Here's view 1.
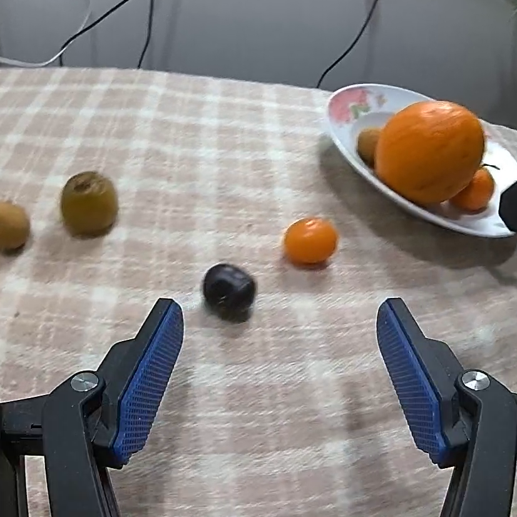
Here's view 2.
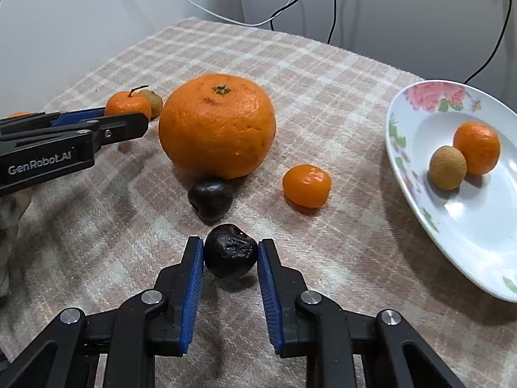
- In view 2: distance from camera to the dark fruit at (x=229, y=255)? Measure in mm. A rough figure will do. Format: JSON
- {"value_mm": 118}
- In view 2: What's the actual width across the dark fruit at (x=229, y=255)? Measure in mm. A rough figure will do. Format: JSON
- {"value_mm": 25}
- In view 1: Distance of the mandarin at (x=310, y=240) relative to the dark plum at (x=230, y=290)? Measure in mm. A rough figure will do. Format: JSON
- {"value_mm": 54}
